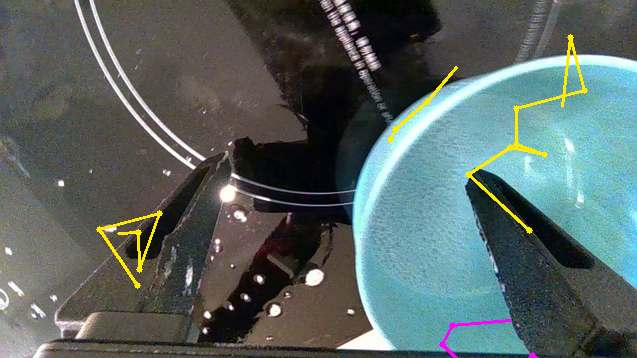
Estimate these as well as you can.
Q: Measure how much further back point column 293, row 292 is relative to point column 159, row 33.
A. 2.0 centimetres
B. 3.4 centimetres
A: B.
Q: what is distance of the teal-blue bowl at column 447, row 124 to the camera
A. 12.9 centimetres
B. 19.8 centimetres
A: A.
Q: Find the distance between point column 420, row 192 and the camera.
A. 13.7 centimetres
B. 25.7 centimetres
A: A.
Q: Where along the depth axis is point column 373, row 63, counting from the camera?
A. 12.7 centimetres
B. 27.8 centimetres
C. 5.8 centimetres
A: A.
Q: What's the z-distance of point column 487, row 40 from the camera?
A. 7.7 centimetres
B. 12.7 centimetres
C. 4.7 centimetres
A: B.
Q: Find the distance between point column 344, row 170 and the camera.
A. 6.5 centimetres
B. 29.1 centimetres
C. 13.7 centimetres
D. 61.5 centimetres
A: C.
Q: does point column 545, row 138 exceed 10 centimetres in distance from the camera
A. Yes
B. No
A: A.
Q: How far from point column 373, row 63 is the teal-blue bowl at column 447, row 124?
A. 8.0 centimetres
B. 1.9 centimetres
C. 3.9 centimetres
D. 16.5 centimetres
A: C.
